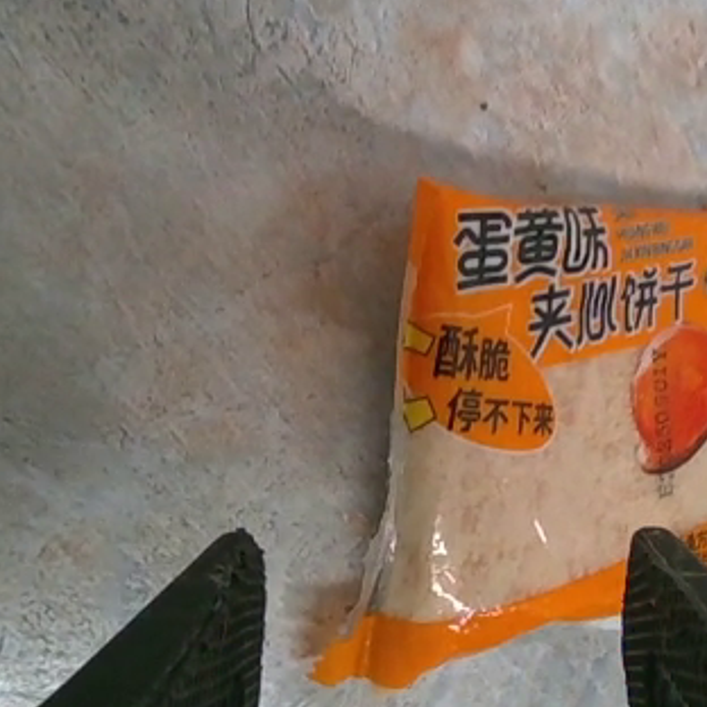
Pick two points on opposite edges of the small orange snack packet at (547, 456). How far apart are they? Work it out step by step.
True span ≈ 6.8 cm
Endpoints: (532, 629), (570, 202)
Span in pixels = √((570 − 532)² + (629 − 202)²) = 429 px
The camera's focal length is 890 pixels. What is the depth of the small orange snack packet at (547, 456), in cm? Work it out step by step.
Depth = focal length × true span ÷ span in pixels = 890 × 6.8 ÷ 429 = 14.1 cm
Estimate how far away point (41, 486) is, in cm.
10.5
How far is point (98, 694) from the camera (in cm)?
6.2
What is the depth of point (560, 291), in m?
0.14
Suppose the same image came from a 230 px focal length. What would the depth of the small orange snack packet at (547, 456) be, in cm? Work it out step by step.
Depth = focal length × true span ÷ span in pixels = 230 × 6.8 ÷ 429 = 3.6 cm
